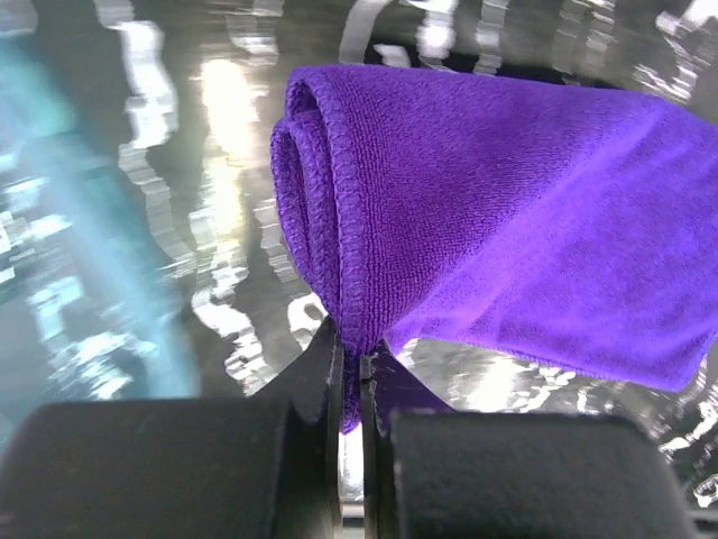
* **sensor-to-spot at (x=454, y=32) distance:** 19 centimetres
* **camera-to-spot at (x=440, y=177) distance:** 13 centimetres
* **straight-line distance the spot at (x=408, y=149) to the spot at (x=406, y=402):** 8 centimetres
